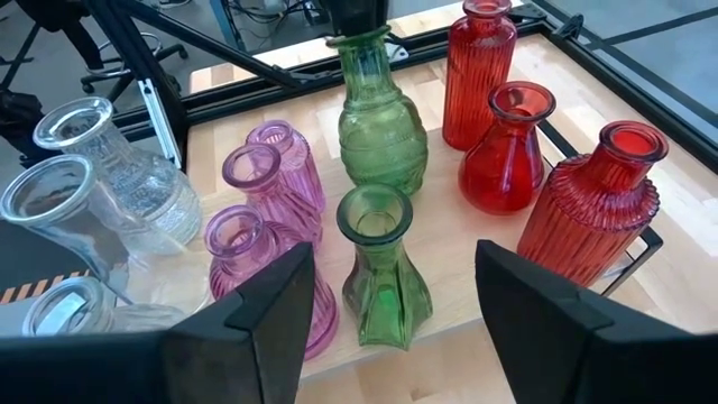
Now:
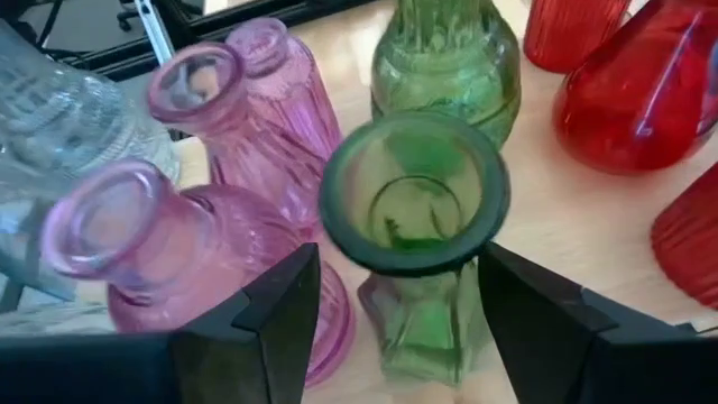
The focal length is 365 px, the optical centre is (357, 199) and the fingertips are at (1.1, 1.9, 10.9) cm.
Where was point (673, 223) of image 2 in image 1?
[527, 244]
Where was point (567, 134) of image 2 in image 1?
[467, 190]
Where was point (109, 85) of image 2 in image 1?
[164, 161]
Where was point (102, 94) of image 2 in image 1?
[161, 166]
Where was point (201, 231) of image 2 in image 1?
[272, 243]
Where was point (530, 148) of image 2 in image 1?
[448, 199]
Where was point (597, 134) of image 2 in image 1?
[483, 190]
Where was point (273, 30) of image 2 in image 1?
[282, 128]
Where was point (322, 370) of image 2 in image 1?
[319, 345]
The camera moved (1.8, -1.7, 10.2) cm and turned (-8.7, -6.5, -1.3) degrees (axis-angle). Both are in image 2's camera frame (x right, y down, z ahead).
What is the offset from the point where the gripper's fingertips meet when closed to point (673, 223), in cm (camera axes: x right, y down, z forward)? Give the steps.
Same point in image 1: (527, 244)
Lens distortion: small
Without the rotation = (527, 244) rotated by (8.7, 6.5, 1.3) degrees = (578, 194)
Parallax in x = 578 - 673 = -95 px
Pixels from centre = 578 - 357 = 221 px
Depth = (focal length × move right - pixels from centre × move ahead) / parallax = (365 × 1.8 - 221 × 10.2) / (-95) = (657 - 2254.2) / (-95) = -1597.2 / (-95) = 16.8 cm
Right of the camera ≈ 14.8 cm
Down from the camera ≈ 1.1 cm
From the fingertips = (right, down, depth) - fingertips = (14.8, 1.1, 16.8) - (1.1, 1.9, 10.9) = (13.7, -0.8, 5.9) cm
Between the fingers? no
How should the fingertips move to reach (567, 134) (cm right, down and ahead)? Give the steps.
Same point in image 1: (467, 190)
Lens distortion: small
Without the rotation = (467, 190) rotated by (8.7, 6.5, 1.3) degrees = (517, 135)
Parallax in x = 517 - 567 = -50 px
Pixels from centre = 517 - 357 = 160 px
Depth = (focal length × move right - pixels from centre × move ahead) / parallax = (365 × 1.8 - 160 × 10.2) / (-50) = (657 - 1632) / (-50) = -975 / (-50) = 19.5 cm
Right of the camera = (x - centre x) × depth / focal length = (567 - 357) × 19.5 / 365 = 11.2 cm
Down from the camera = (y - centre y) × depth / focal length = (134 - 199) × 19.5 / 365 = -3.5 cm
From the fingertips = (right, down, depth) - fingertips = (11.2, -3.5, 19.5) - (1.1, 1.9, 10.9) = (10.1, -5.4, 8.6) cm
Between the fingers? no
